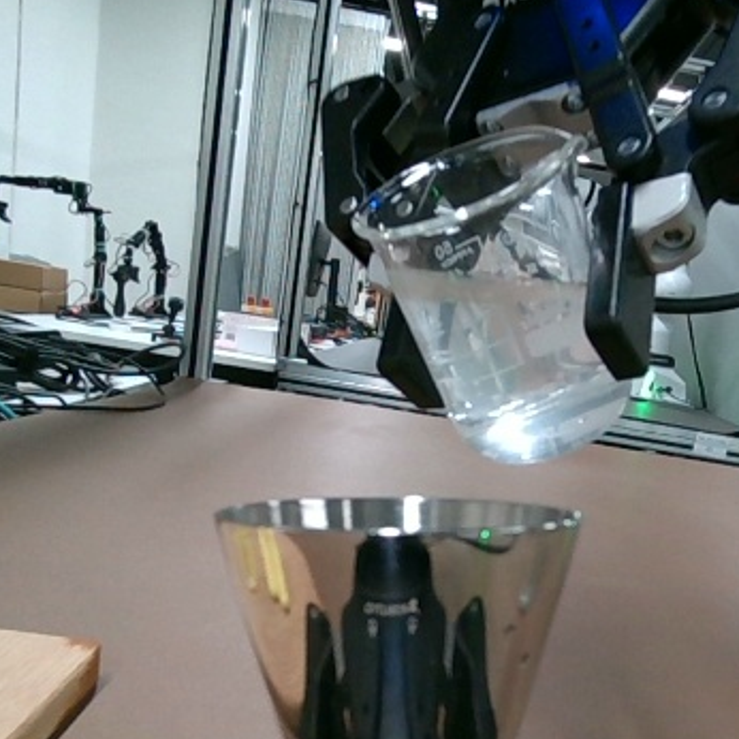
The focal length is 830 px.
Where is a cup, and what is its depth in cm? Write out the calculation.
Position in the image: (477, 229)
Edge pixels: (461, 146), (518, 461)
Size in pixels = sqrt((518 - 461)^2 + (461 - 146)^2) = 320 px
Real size ≈ 9.0 cm
Depth = focal length * real size / size in pixels = 830 * 9.0 / 320 = 23.3 cm
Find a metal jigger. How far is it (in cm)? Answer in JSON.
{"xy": [398, 614], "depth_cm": 10.4}
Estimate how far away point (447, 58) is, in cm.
28.4
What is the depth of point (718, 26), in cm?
26.2
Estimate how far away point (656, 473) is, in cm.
115.2
